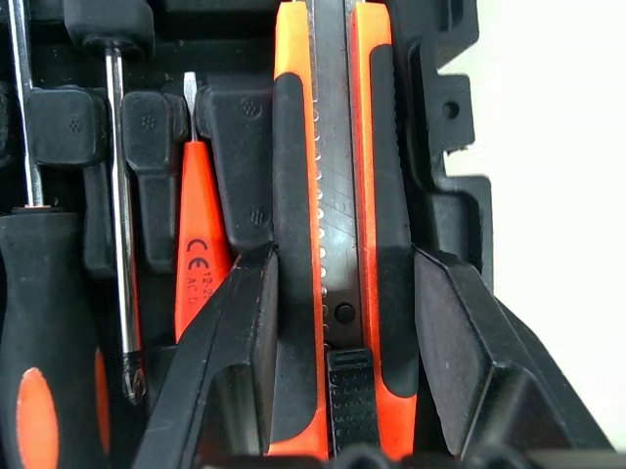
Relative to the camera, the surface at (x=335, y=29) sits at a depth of 10.9 centimeters.
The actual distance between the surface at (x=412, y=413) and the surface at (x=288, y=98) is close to 9.0 centimeters.
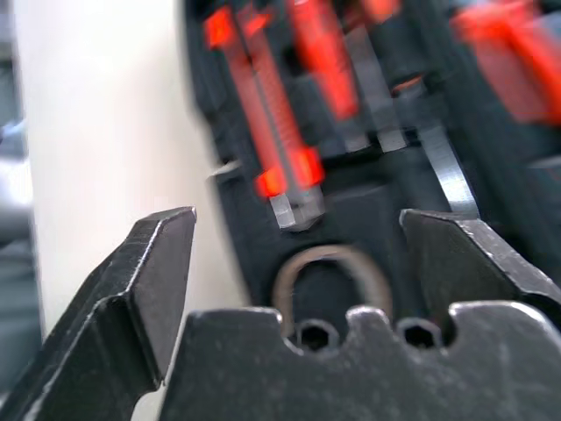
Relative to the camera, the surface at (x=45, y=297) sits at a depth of 17.0 centimeters.
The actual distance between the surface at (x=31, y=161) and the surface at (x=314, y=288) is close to 17.1 centimeters.
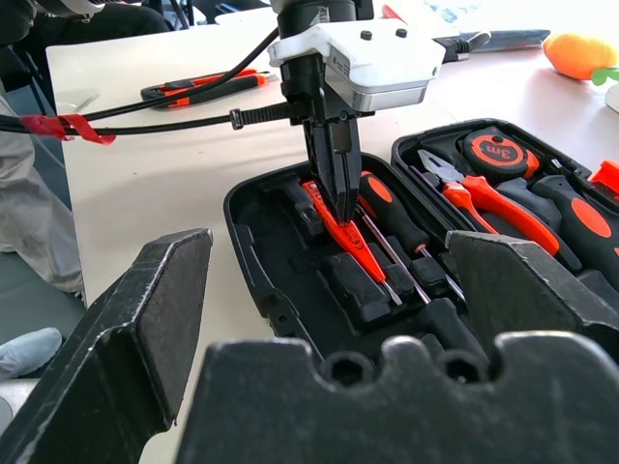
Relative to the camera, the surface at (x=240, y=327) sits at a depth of 23.8 centimeters.
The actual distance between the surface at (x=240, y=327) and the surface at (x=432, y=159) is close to 20.2 centimeters.
